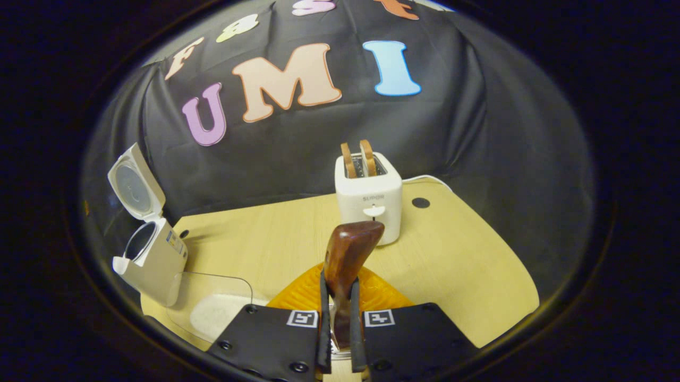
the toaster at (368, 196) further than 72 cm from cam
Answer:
no
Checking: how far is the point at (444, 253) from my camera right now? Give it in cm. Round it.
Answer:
30 cm
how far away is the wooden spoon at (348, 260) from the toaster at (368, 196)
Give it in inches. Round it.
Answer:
8 in
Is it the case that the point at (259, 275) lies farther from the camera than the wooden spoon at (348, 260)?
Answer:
yes
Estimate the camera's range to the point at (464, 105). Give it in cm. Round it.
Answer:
46 cm
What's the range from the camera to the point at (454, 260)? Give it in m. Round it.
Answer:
0.28 m
